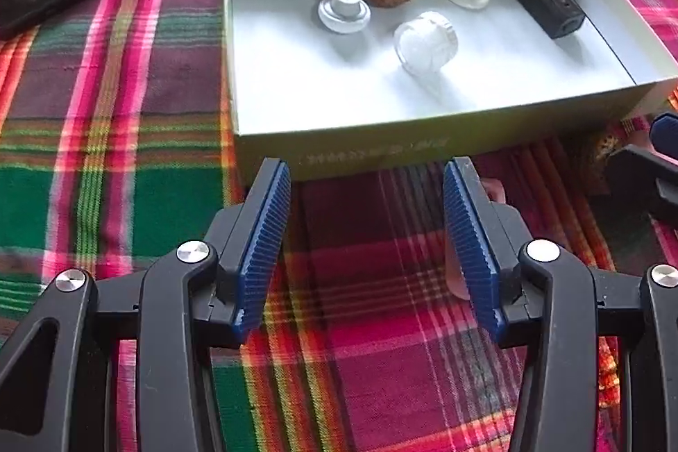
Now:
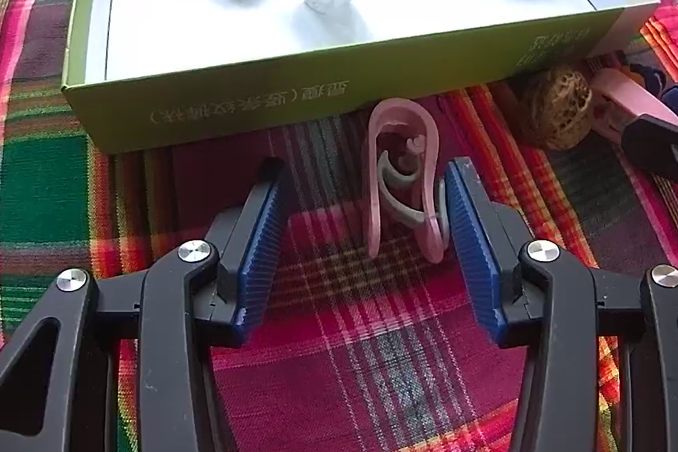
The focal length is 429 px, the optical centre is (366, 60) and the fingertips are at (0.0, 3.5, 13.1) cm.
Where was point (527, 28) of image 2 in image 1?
[581, 101]
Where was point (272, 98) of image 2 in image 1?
[393, 149]
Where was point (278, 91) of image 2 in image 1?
[398, 144]
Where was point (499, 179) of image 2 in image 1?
[555, 225]
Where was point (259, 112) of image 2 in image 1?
[381, 159]
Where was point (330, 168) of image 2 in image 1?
[427, 204]
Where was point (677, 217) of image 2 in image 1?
out of view
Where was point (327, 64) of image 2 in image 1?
[434, 126]
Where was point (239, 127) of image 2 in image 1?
[359, 169]
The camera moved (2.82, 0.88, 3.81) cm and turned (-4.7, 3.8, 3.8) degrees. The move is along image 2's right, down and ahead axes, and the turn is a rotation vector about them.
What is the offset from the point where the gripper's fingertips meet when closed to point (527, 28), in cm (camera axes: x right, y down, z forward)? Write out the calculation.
Same point in image 1: (581, 101)
Lens distortion: too large to triangulate
Estimated depth ≈ 13.8 cm
Right of the camera ≈ 5.5 cm
Down from the camera ≈ -1.1 cm
From the fingertips = (right, down, depth) − fingertips = (5.5, -1.1, 13.8) − (0.0, 3.5, 13.1) = (5.5, -4.6, 0.7) cm
Between the fingers? no
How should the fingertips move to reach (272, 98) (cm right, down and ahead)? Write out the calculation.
Same point in image 1: (393, 149)
Lens distortion: small
With the camera's turn undone = (393, 149) rotated by (4.7, -3.8, -3.8) degrees = (369, 112)
Parallax in x = 369 − 272 = 97 px
Pixels from centre = 369 − 366 = 3 px
Depth = (focal length × move right − pixels from centre × move ahead) / parallax = (429 × 2.82 − 3 × 3.81) / 97 = (1209.78 − 11.43) / 97 = 1198.35 / 97 = 12.4 cm
Right of the camera = (x − centre x) × depth / focal length = (272 − 366) × 12.4 / 429 = -2.7 cm
Down from the camera = (y − centre y) × depth / focal length = (98 − 60) × 12.4 / 429 = 1.1 cm
From the fingertips = (right, down, depth) − fingertips = (-2.7, 1.1, 12.4) − (0.0, 3.5, 13.1) = (-2.7, -2.4, -0.7) cm
Between the fingers? no
